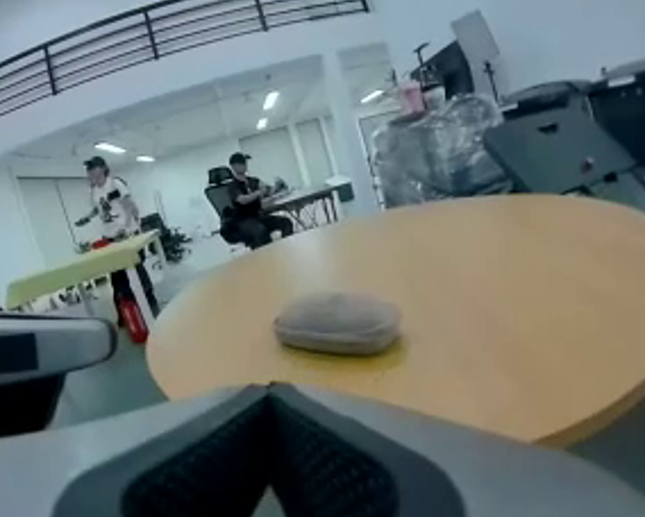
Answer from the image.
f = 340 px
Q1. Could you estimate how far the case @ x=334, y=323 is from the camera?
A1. I'd estimate 41 cm.

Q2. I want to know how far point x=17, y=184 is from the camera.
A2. It's roughly 434 cm from the lens.

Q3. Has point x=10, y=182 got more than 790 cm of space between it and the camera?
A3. no

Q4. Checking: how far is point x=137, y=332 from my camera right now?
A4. Its depth is about 232 cm.

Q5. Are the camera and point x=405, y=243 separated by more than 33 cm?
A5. yes

